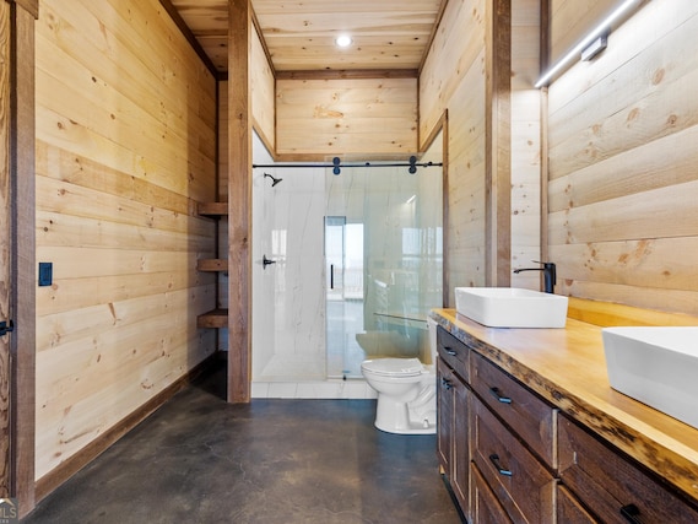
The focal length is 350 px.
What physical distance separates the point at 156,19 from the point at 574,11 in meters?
2.73

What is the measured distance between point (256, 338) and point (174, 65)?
239cm

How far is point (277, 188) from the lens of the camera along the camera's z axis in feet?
11.7

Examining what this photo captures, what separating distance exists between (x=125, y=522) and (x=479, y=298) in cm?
178

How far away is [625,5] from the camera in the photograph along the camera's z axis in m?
1.30

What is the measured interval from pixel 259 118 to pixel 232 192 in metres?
0.89

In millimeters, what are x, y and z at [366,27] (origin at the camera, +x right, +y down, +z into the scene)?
(145, -2094, 3166)

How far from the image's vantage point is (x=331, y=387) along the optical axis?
113 inches

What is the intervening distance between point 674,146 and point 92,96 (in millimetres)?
2637

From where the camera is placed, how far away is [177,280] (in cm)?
294

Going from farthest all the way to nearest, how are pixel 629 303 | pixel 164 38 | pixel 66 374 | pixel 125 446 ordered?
pixel 164 38
pixel 125 446
pixel 66 374
pixel 629 303

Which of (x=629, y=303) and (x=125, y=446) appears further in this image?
(x=125, y=446)

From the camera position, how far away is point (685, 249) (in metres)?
1.12

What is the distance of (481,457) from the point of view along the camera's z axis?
4.04ft

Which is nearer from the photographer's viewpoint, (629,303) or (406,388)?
(629,303)

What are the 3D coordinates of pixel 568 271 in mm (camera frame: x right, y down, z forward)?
(1008, 46, 1680)

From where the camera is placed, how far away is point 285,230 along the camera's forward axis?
3.57m

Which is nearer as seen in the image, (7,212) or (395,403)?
(7,212)

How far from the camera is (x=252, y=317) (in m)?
2.82

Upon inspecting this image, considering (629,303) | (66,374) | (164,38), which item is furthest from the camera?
(164,38)

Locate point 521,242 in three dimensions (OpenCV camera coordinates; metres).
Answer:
(0.89, -0.10, 1.88)

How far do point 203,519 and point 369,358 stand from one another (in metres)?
1.84

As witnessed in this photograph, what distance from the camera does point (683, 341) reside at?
2.66 feet
